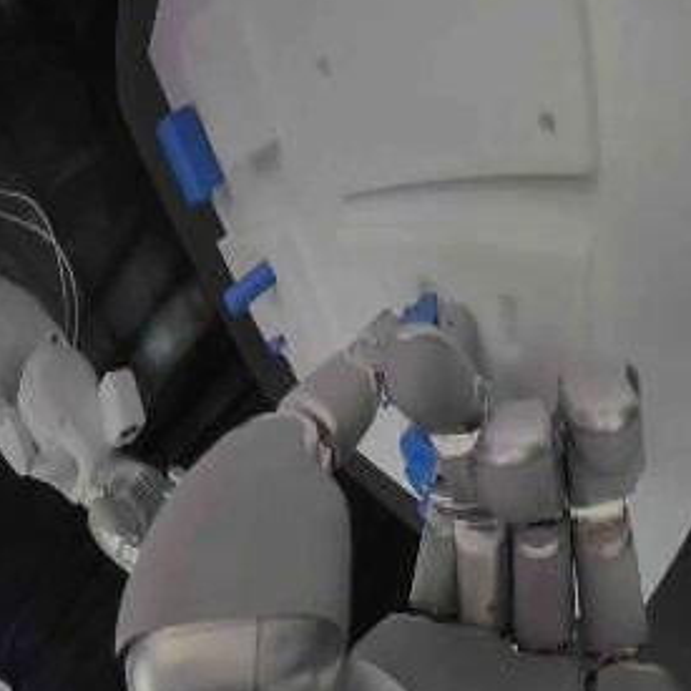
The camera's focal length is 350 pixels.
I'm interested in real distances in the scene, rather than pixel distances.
range point (227, 277) to point (280, 179) - 29.5 cm
point (614, 300) range from camera - 7.9 cm
measured depth of point (275, 184) - 20.4 cm
point (614, 300) distance from point (272, 131) - 17.0 cm
